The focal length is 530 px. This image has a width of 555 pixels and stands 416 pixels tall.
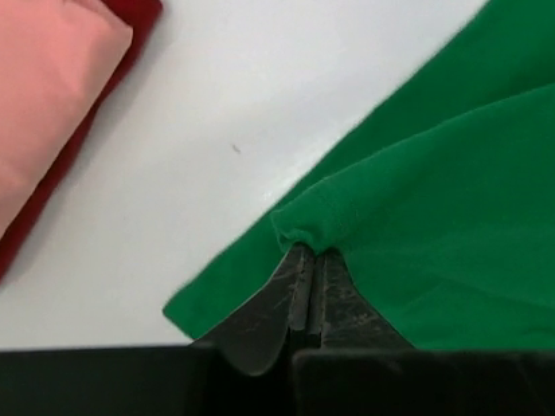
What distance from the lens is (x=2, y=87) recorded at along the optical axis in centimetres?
32.0

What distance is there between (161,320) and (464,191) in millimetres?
224

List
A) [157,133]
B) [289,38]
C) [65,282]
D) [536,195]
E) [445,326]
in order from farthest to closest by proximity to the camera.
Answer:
1. [65,282]
2. [157,133]
3. [289,38]
4. [445,326]
5. [536,195]

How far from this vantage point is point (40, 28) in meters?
0.31

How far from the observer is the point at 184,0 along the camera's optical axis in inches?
13.44

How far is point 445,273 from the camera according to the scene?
27.5 cm

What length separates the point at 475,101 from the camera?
0.28 meters

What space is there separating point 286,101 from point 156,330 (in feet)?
0.59

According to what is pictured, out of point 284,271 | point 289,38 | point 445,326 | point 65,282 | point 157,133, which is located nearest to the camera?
point 284,271

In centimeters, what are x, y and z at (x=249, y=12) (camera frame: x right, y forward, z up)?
(-1.7, 33.0, 12.2)

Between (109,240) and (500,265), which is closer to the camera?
(500,265)

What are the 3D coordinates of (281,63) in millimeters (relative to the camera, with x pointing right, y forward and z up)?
(3, 327, 90)

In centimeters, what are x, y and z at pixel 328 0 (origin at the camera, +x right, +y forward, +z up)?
(3.1, 31.4, 12.6)

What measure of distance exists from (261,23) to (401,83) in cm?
9.6

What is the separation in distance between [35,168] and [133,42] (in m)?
0.10

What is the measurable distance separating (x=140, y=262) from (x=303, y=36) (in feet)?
0.61

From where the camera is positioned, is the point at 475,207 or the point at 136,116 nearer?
the point at 475,207

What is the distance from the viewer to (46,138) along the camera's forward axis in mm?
329

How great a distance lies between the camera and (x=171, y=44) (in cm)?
34.8

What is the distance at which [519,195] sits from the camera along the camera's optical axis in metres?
0.26

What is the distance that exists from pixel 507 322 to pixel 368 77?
165 mm

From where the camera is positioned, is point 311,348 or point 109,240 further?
point 109,240

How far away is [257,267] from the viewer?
1.134 ft
